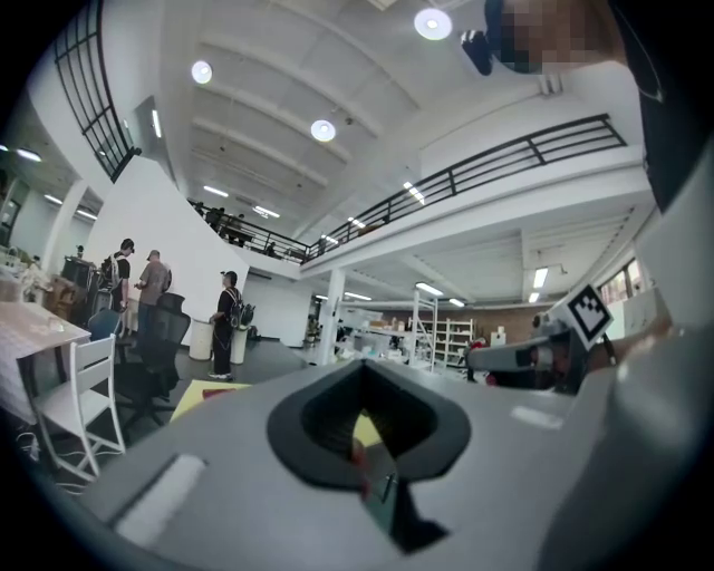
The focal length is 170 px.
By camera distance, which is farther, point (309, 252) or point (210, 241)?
point (309, 252)

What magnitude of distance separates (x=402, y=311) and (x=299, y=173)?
6.867 meters

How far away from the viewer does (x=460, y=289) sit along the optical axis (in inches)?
185.12

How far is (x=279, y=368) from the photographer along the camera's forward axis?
3.011 meters

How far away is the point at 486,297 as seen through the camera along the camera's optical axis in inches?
206.53

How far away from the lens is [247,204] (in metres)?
6.659

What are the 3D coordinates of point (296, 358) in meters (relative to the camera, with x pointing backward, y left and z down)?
(-4.064, 1.664, 2.179)

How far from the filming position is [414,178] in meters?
5.236

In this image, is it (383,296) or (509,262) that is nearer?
(509,262)

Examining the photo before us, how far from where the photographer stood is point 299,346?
6.374 metres

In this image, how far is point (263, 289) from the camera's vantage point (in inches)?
223.67

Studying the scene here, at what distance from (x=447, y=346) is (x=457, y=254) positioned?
4.943m

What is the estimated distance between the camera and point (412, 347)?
1.926 meters

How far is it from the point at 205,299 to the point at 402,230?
3.907m

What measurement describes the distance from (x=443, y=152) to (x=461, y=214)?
1.862 m

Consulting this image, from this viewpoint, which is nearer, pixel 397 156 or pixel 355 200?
pixel 397 156

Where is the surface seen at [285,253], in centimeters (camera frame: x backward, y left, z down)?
(-562.0, 260.0, -82.6)
